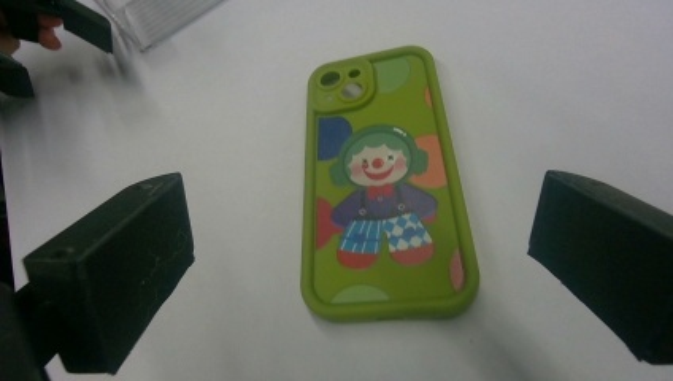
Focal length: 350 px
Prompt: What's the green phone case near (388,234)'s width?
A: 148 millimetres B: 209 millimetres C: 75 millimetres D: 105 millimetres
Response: C

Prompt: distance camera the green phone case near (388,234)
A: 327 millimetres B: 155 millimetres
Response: B

